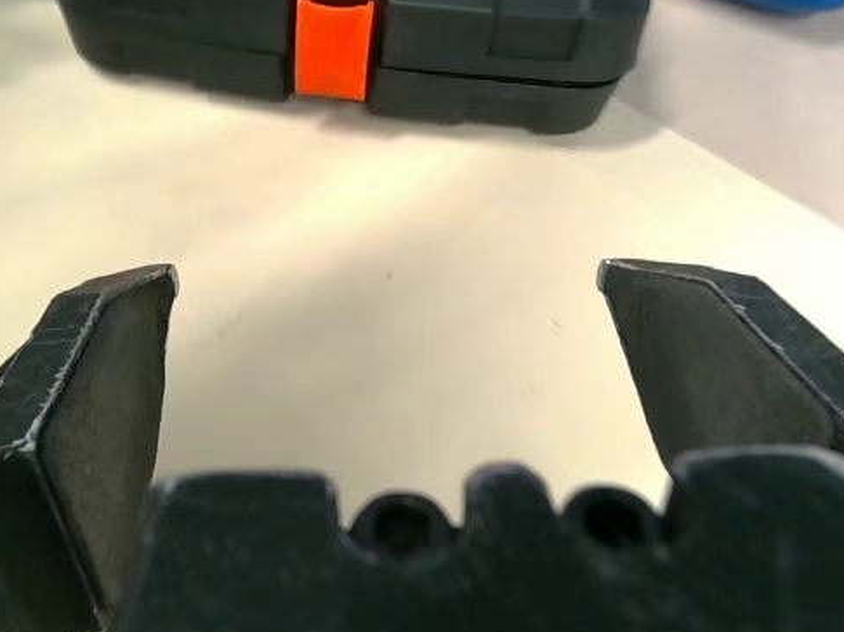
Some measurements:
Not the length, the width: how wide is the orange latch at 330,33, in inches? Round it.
My estimate is 1 inch.
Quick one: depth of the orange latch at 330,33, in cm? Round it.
It's 23 centimetres away.
